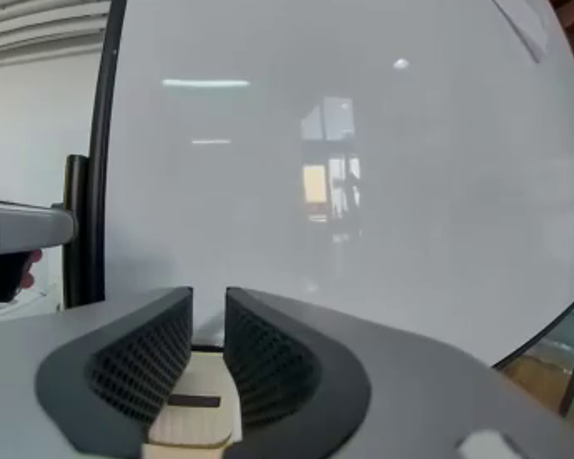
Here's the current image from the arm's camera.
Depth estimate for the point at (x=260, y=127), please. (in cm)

23.1 cm

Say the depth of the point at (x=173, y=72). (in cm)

19.7 cm

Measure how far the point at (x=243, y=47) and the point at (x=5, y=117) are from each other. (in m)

2.961 m

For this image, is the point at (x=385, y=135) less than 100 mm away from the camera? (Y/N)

N

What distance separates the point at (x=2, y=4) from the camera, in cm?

61.0 cm

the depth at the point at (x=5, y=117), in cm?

127.2 cm

